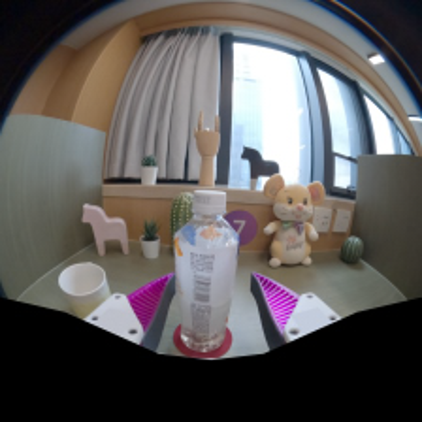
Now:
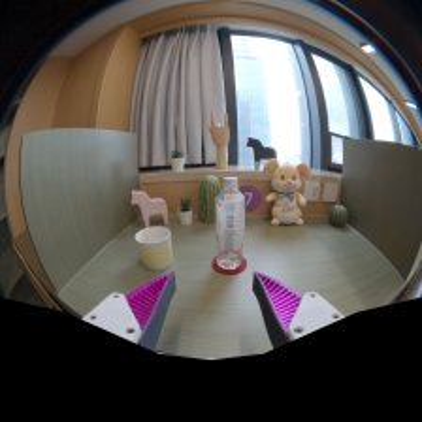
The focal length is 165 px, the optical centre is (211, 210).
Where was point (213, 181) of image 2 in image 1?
[190, 201]
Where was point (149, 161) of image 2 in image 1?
[122, 171]
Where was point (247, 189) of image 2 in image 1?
[238, 215]
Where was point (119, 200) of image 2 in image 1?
[70, 215]
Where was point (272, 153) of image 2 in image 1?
[274, 168]
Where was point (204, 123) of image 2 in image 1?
[191, 131]
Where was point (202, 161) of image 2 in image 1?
[184, 176]
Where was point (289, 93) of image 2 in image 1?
[290, 107]
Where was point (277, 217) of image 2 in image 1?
[279, 256]
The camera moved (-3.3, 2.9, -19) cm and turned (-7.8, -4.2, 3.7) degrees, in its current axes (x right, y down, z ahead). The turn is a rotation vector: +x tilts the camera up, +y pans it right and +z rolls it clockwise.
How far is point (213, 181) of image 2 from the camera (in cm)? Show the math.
In image 1: (190, 201)
Lens distortion: small
Corrected for the turn = (190, 201) rotated by (7.8, 4.2, -3.7) degrees = (201, 179)
Parallax in x = 201 - 213 = -12 px
Pixels from centre = 201 - 211 = -10 px
Depth = (focal length * move right - pixels from centre * move ahead) / parallax = (165 * (-3.3) - (-10) * (-19)) / (-12) = (-544.5 - 190) / (-12) = -734.5 / (-12) = 61.2 cm
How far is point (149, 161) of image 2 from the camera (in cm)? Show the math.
In image 1: (122, 171)
Lens distortion: too large to triangulate
Estimated depth: about 91.1 cm
